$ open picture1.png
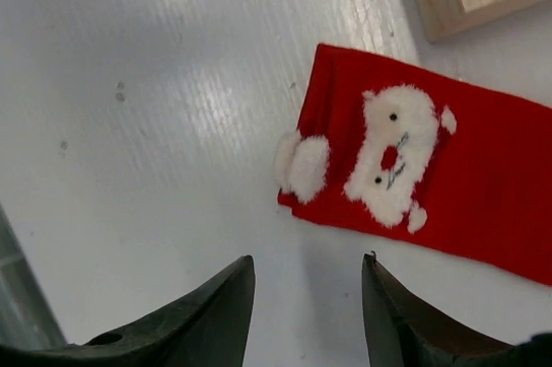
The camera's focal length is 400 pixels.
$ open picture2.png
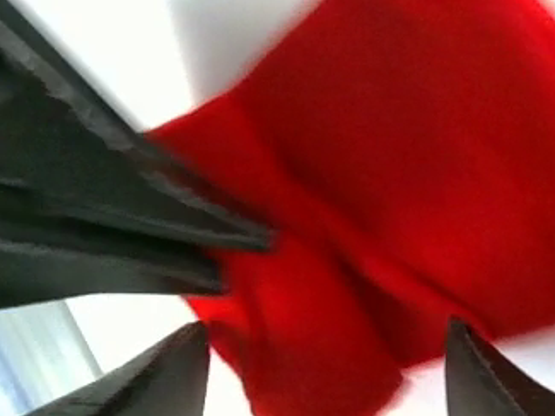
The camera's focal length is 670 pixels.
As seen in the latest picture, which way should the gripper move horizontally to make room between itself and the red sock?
Left
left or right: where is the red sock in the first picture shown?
Right
